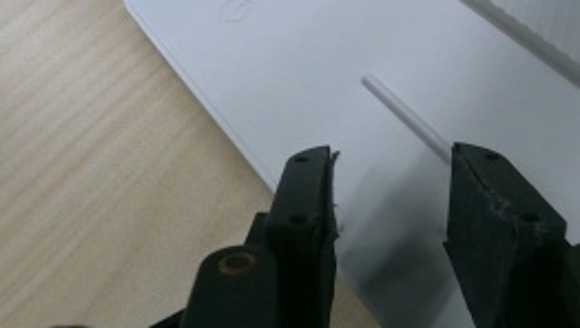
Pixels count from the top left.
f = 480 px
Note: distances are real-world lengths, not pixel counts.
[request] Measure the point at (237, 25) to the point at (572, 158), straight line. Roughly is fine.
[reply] 10 cm
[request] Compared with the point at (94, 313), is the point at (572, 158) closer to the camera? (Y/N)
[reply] Y
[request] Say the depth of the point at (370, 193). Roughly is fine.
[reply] 11 cm
